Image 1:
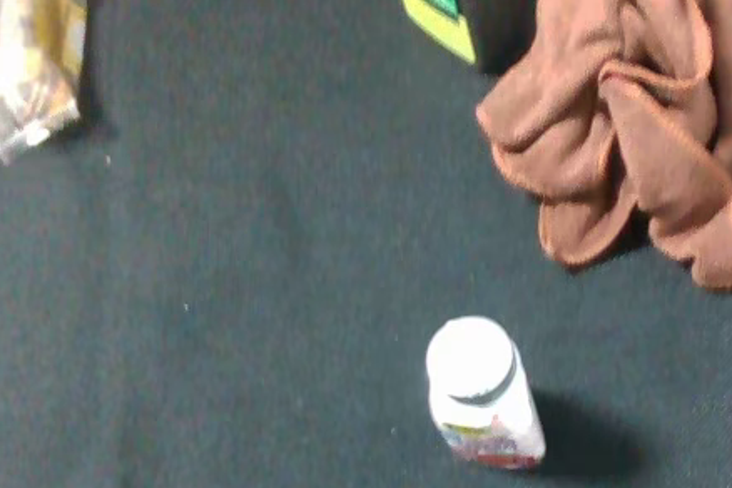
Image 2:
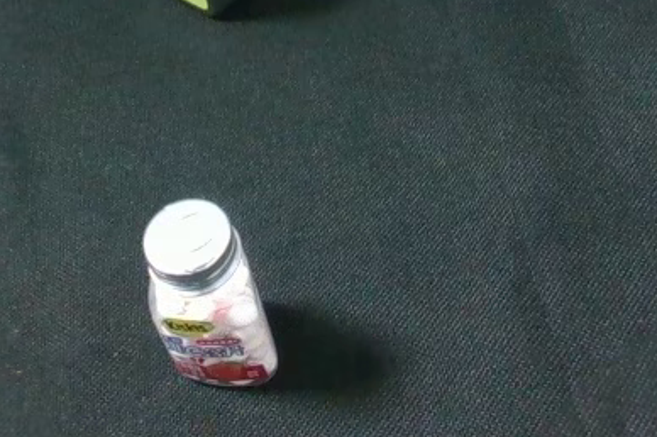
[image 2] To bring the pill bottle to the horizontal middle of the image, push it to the right.
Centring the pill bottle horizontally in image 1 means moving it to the left.
